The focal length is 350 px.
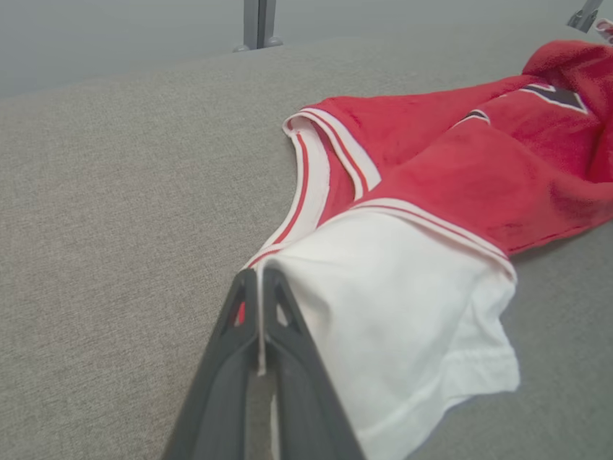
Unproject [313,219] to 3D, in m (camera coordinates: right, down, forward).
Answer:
(0.004, -0.006, 0.220)

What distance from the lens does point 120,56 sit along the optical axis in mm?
581

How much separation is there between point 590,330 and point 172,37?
0.681 metres

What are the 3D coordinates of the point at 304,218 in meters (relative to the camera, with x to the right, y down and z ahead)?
(-0.002, -0.007, 0.221)

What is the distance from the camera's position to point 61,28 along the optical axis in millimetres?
510

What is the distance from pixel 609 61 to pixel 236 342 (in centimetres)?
30.5

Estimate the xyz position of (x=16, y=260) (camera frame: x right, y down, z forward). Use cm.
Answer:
(-16.7, 1.7, 18.4)

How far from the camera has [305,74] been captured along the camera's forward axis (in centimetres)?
35.7

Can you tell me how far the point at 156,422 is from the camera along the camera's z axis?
0.148 meters

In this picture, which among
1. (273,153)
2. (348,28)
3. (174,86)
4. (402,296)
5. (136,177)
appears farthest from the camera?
(348,28)

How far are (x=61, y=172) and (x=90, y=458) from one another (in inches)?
7.38

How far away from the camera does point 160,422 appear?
0.148m

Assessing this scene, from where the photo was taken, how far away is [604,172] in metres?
0.243

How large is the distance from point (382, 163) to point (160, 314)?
17.0 cm

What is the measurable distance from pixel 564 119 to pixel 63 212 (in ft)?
1.057

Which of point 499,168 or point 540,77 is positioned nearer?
point 499,168

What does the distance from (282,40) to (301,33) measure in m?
0.043

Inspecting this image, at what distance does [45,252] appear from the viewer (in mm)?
191

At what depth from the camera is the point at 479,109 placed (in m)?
0.232

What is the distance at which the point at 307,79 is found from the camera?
35.1cm

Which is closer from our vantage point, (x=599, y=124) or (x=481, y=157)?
(x=481, y=157)

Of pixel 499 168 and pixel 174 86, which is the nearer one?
pixel 499 168

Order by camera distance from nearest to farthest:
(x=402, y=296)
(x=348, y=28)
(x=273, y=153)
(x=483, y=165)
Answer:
(x=402, y=296) → (x=483, y=165) → (x=273, y=153) → (x=348, y=28)
